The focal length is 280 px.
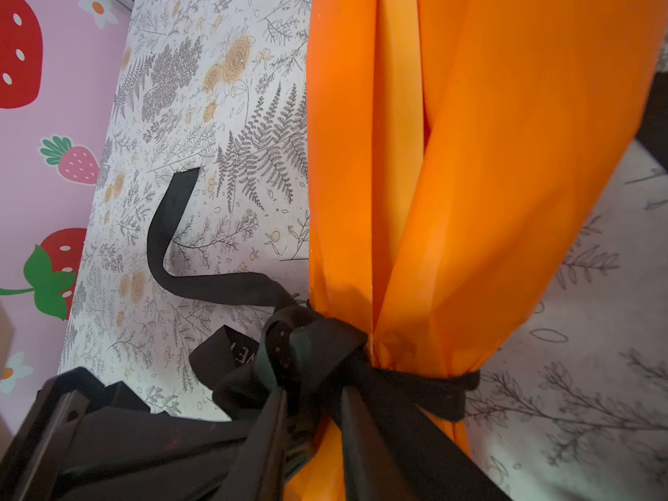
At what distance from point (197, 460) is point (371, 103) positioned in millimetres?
137

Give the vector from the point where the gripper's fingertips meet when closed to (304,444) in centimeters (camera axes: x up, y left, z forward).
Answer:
(-1.7, 0.3, 0.8)

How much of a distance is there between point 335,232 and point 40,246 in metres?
0.625

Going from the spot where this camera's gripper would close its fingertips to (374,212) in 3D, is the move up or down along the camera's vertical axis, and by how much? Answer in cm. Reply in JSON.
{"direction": "up", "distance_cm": 6.3}

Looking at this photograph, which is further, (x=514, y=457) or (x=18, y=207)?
(x=18, y=207)

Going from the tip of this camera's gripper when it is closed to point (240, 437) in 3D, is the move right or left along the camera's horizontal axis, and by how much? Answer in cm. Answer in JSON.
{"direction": "left", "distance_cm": 2.5}

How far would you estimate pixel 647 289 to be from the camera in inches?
4.24

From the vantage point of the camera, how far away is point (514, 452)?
121 millimetres

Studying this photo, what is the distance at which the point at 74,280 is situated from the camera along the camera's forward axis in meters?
0.506

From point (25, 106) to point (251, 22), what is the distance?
0.469 m

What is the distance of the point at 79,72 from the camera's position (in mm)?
485

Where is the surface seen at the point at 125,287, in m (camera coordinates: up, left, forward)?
(-0.044, 0.268, 0.343)

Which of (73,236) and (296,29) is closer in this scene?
(296,29)

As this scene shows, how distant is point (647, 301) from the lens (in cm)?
10.7

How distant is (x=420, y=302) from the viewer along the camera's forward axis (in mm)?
93

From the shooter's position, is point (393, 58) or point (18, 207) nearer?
point (393, 58)

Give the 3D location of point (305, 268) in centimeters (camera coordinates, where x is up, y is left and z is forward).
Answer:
(-1.1, 2.0, 19.0)

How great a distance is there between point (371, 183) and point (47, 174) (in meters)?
0.640

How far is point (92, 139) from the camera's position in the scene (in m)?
0.509

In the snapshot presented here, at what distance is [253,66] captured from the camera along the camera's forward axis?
0.836ft

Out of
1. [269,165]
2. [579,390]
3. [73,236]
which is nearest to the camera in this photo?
[579,390]

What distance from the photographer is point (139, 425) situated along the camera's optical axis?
9.7 centimetres

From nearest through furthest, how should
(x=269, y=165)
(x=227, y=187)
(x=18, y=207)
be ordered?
(x=269, y=165), (x=227, y=187), (x=18, y=207)

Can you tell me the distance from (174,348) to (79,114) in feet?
1.693

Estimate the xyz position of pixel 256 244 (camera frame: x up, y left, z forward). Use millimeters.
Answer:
(5, 62, 220)

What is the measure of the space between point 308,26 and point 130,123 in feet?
1.179

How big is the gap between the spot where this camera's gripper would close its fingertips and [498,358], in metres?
0.085
